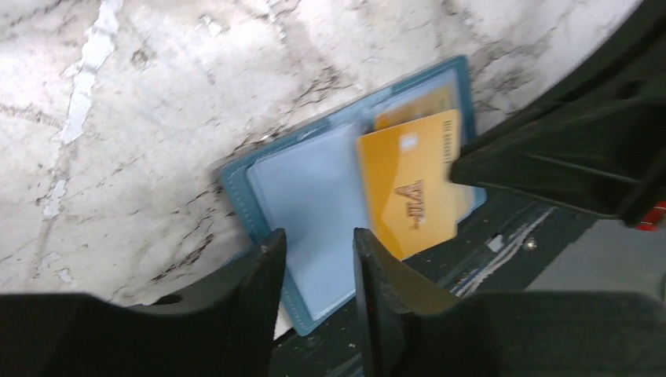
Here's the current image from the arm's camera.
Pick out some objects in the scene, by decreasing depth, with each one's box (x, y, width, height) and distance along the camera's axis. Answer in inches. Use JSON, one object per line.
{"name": "orange card", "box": [357, 110, 104, 149], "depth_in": 7.5}
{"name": "blue wallet", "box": [220, 57, 256, 278], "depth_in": 6.5}

